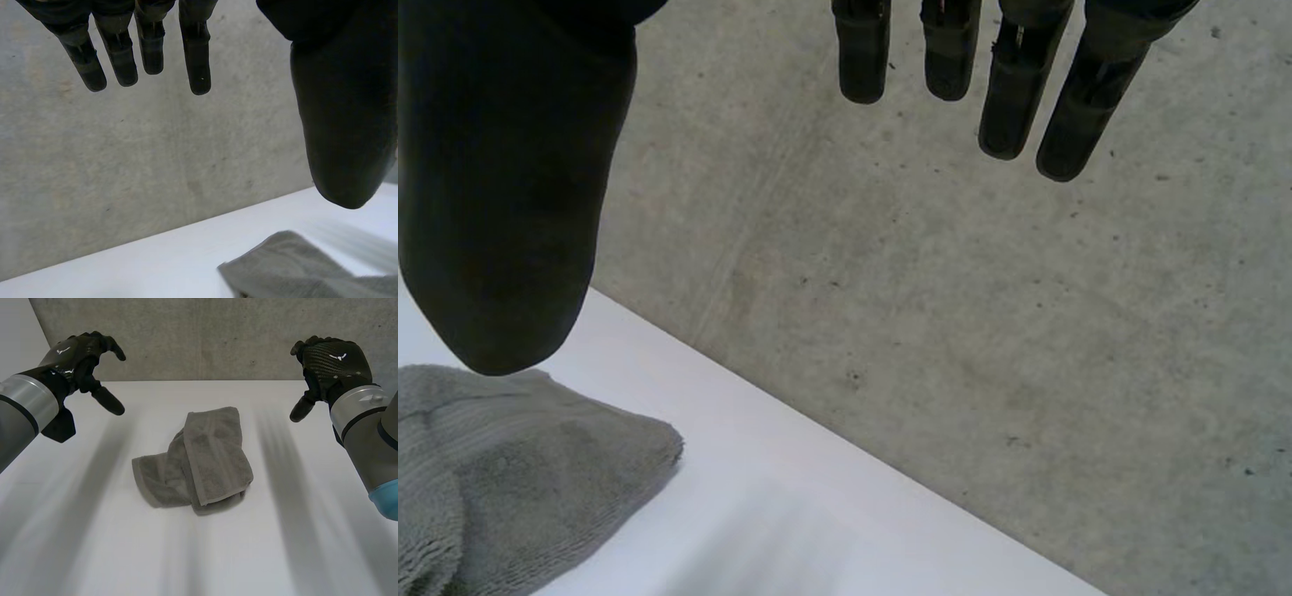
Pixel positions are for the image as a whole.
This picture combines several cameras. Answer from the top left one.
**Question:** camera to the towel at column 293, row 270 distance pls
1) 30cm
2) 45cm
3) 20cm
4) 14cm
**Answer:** 2)

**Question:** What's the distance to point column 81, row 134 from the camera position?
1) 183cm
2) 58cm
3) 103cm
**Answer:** 2)

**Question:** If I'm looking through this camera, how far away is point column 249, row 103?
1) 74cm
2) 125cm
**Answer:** 1)

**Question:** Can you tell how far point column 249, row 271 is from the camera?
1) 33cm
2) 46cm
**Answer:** 2)

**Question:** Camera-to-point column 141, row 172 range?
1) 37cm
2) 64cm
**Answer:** 2)

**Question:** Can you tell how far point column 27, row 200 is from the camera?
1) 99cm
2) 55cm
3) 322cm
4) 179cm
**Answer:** 2)

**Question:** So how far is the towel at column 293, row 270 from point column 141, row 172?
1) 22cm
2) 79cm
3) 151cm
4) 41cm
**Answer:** 4)

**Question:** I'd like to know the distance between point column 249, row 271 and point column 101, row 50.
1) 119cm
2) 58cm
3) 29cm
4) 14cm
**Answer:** 2)

